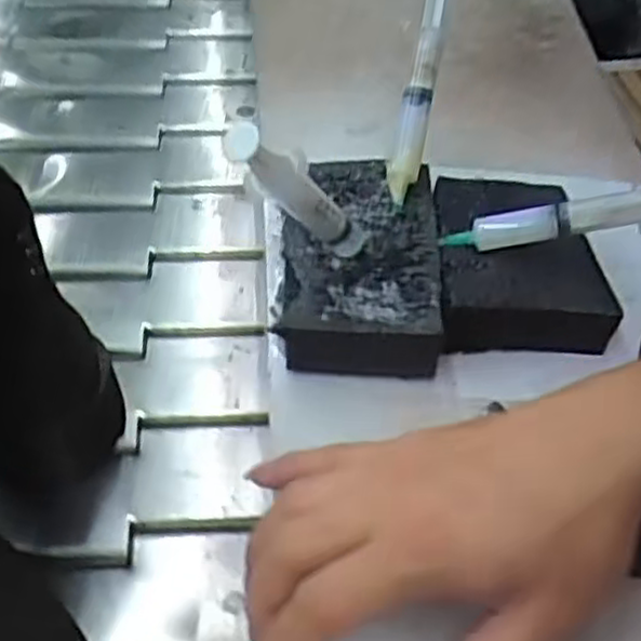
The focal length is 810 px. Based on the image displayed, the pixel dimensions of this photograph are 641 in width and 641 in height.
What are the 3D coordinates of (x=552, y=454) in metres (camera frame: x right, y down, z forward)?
(0.082, 0.047, 0.286)

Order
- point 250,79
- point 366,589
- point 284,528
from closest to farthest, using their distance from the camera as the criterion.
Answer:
point 366,589, point 284,528, point 250,79

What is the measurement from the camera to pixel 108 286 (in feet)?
1.674

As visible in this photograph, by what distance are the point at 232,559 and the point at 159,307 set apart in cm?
17.4

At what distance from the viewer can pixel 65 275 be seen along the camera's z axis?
512mm

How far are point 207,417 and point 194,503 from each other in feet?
0.179

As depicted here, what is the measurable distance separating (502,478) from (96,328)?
29.2 centimetres

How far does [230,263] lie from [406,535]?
27.7cm

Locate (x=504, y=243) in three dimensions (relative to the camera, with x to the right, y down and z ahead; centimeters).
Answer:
(9.3, -3.9, 41.8)

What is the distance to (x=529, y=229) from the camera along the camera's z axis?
41.4 centimetres

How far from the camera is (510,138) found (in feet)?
1.908

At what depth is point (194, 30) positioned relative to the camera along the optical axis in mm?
697

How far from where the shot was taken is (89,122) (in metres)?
0.602

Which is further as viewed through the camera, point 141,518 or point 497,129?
point 497,129

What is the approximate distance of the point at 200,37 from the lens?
2.290 feet

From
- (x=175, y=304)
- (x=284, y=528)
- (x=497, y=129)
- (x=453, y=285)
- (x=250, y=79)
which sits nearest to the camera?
(x=284, y=528)

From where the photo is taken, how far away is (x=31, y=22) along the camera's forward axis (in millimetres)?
720

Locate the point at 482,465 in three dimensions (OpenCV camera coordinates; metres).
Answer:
(0.057, 0.051, 0.287)

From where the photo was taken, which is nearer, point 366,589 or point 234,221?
point 366,589

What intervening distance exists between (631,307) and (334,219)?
205 millimetres

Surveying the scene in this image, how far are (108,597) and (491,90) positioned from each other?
40.8cm

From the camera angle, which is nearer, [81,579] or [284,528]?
[284,528]

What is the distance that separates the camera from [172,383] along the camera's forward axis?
46.5 cm
